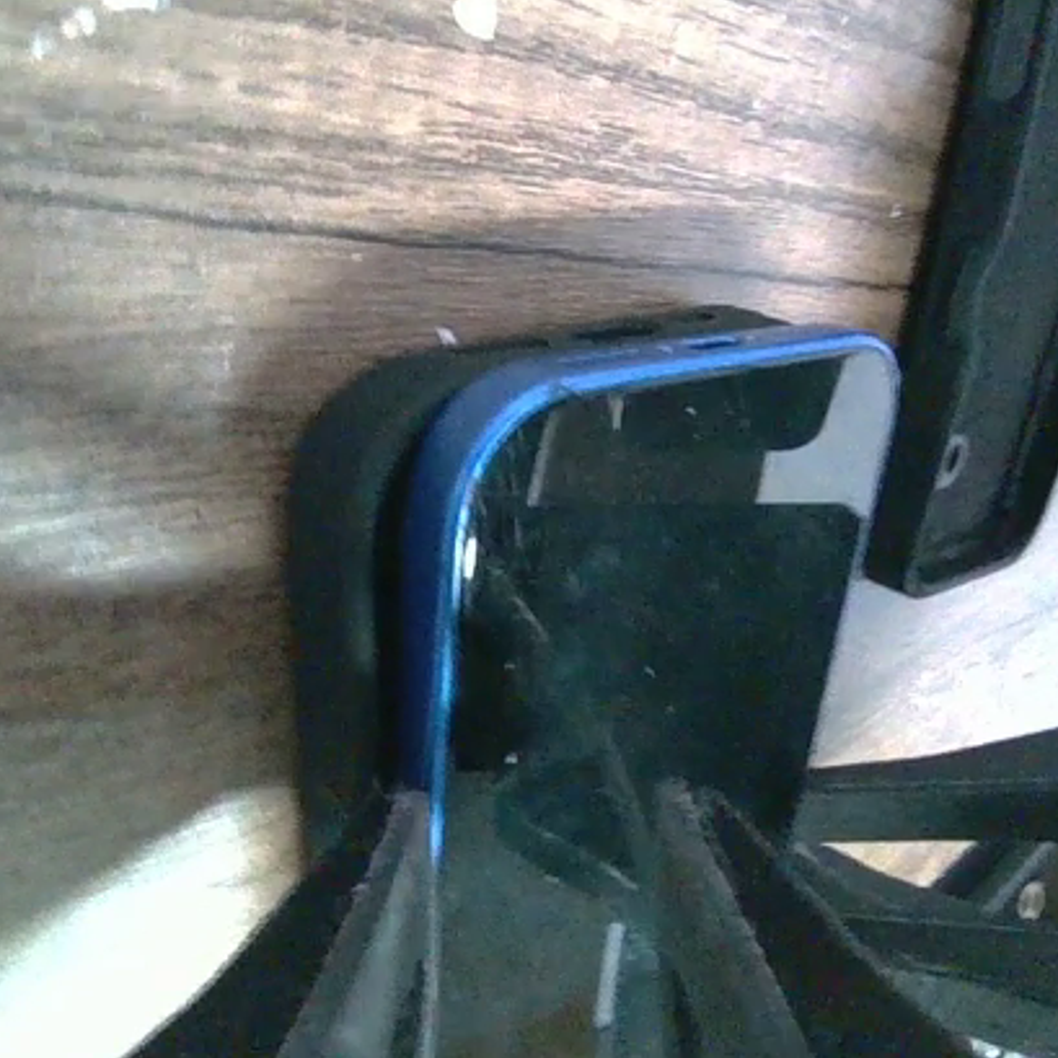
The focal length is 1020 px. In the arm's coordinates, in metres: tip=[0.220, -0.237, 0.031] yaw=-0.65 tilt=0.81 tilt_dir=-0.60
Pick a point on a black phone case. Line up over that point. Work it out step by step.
Black phone case: pixel (358, 446)
Going straight down, the gripper lands at: (494, 817)
Error right in the image ~ -0.005 m
Error up in the image ~ 0.038 m
Image right, in the arm's axes = (cos(yaw), sin(yaw)) = (cos(-0.65), sin(-0.65)) = (0.796, -0.605)
Image up, in the arm's axes = (-sin(yaw), cos(yaw)) = (0.605, 0.796)
Move = error right * image right + error up * image up = -0.005 * (0.796, -0.605) + 0.038 * (0.605, 0.796) = (0.019, 0.033) m
Goal = tip + move = (0.220, -0.237) + (0.019, 0.033) = (0.239, -0.204) m
Length of the move = sqrt(0.019**2 + 0.033**2) = 0.038 m
Lined up already (within 0.02 m)? 0.038 >= 0.02, so no
